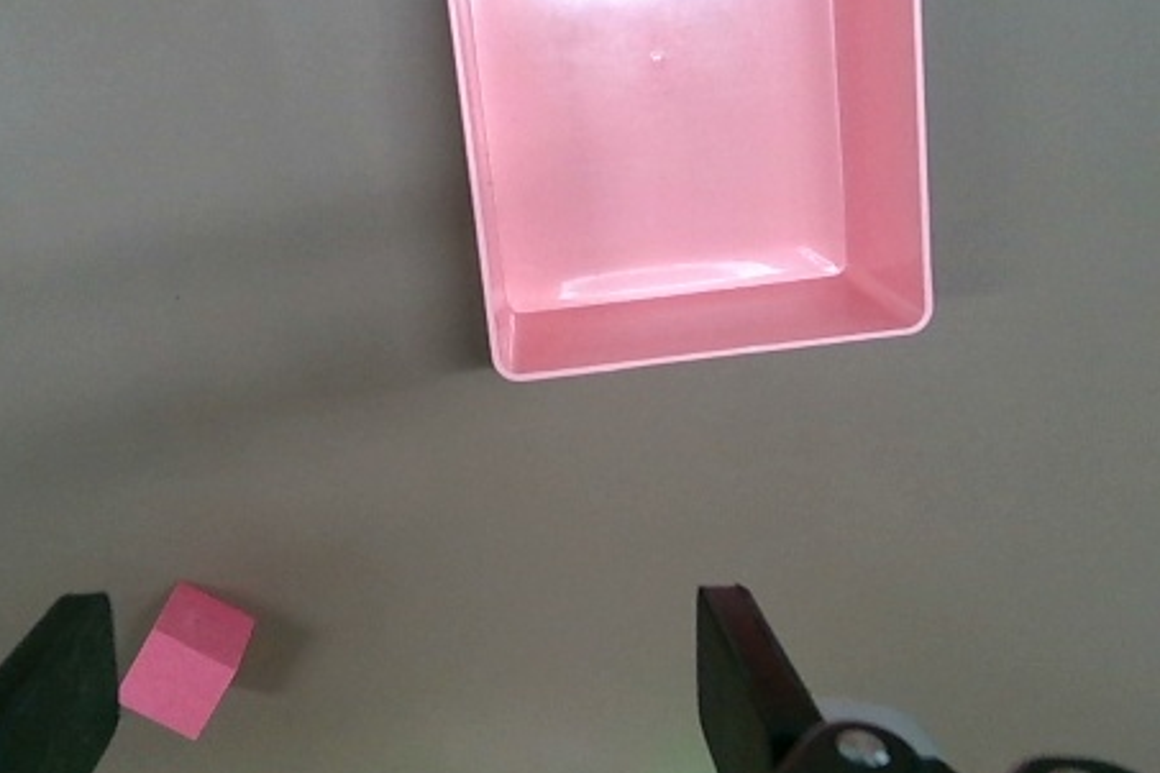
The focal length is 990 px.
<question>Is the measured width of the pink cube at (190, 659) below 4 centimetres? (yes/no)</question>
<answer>no</answer>
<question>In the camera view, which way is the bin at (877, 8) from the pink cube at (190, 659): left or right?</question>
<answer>right</answer>
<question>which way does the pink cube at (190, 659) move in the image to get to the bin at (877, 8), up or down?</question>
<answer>up</answer>
